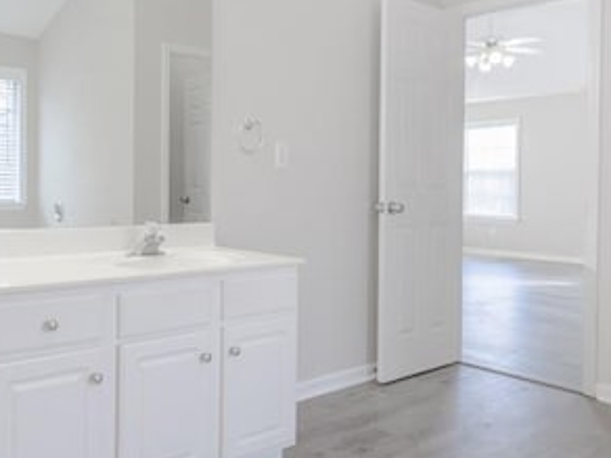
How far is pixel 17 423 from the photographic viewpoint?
159 cm

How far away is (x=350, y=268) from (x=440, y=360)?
0.84 meters

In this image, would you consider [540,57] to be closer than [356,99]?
No

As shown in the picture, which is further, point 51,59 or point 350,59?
point 350,59

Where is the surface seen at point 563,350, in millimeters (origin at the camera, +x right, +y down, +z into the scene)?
(1522, 719, 4118)

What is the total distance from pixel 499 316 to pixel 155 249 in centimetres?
344

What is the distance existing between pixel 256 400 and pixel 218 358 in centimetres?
24

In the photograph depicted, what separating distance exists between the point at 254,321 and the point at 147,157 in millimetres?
797

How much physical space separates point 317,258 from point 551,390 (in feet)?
4.48

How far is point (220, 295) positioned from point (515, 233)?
784 cm

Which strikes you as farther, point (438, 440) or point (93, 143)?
point (438, 440)

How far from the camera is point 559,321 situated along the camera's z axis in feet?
16.2

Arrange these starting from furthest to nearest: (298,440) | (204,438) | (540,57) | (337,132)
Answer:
1. (540,57)
2. (337,132)
3. (298,440)
4. (204,438)

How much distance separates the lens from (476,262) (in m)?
8.60

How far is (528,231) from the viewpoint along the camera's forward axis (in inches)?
360

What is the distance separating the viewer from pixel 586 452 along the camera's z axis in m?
2.69

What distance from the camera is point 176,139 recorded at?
8.38 feet

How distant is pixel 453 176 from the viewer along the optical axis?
12.3ft

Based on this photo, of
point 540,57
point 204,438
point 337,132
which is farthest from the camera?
point 540,57

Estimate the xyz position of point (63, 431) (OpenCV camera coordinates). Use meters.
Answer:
(-0.67, 0.56, 1.69)

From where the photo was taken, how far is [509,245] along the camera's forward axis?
9364 millimetres

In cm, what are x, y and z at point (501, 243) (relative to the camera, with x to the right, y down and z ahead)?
(271, 18, 947)

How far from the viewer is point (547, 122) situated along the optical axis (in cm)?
884
